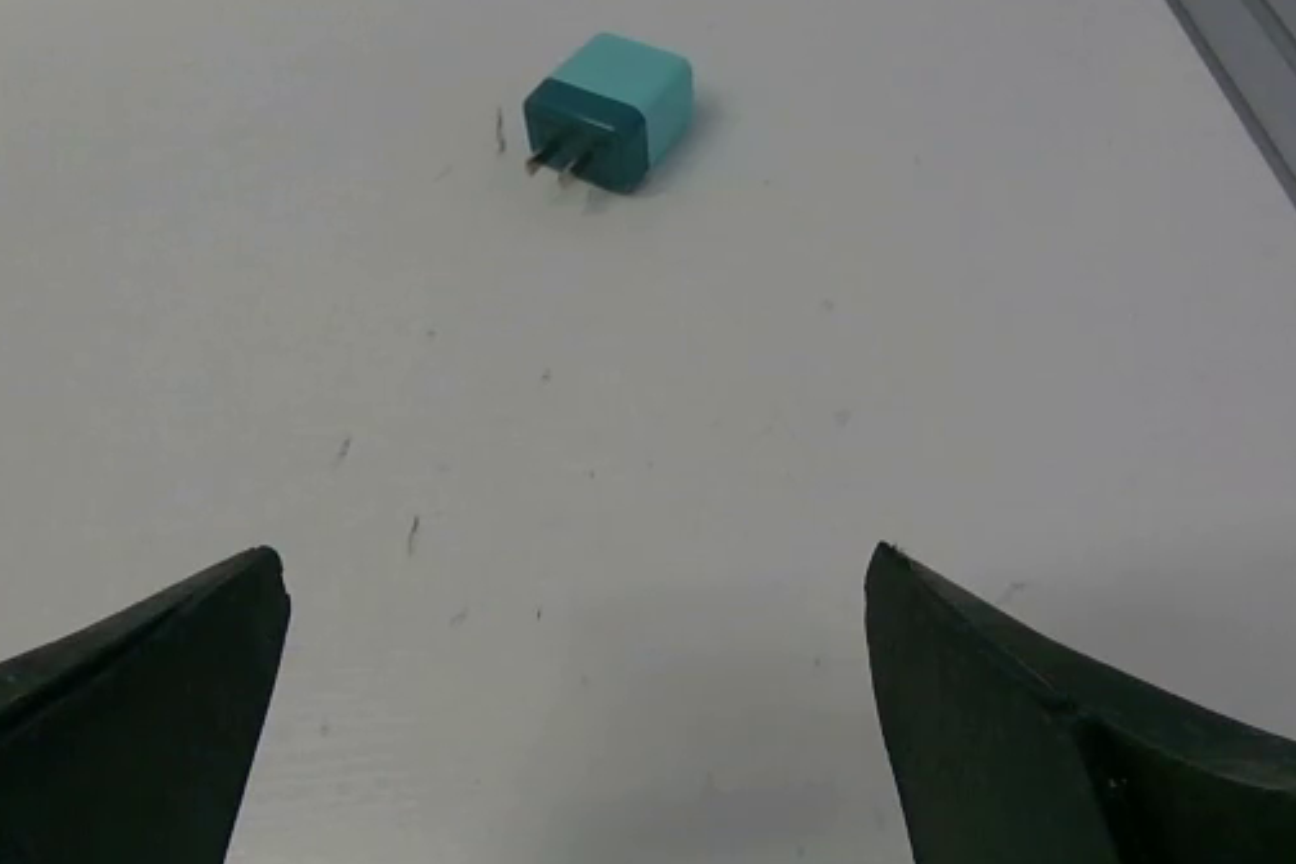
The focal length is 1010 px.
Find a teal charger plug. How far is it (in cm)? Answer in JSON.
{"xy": [610, 111], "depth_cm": 32.6}
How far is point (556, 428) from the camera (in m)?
0.29
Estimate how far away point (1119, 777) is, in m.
0.08
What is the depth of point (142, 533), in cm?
28.5
